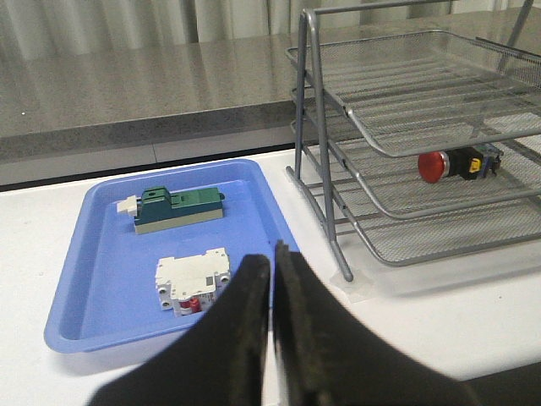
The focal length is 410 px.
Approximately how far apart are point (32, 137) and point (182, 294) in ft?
1.408

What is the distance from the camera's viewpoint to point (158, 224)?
55.9 centimetres

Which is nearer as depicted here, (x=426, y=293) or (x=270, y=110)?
(x=426, y=293)

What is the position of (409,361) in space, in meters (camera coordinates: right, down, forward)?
(0.022, 0.028, 0.067)

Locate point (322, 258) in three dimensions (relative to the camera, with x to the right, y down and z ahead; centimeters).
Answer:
(6.1, 8.9, 49.6)

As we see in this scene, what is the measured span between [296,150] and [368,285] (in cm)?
23.2

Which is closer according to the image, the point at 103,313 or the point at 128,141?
the point at 103,313

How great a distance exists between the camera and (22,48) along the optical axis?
1153 millimetres

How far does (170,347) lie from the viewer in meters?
0.072

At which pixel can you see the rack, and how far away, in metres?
[406, 127], 0.419 metres

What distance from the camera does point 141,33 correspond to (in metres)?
1.218

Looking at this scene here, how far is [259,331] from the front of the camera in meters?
0.087

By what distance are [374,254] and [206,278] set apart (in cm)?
17.2

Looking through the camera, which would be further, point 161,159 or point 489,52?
point 161,159

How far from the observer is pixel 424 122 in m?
0.427

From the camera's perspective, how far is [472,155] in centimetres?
42.7

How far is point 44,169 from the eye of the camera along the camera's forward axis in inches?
27.56

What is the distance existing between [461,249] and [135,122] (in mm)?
519
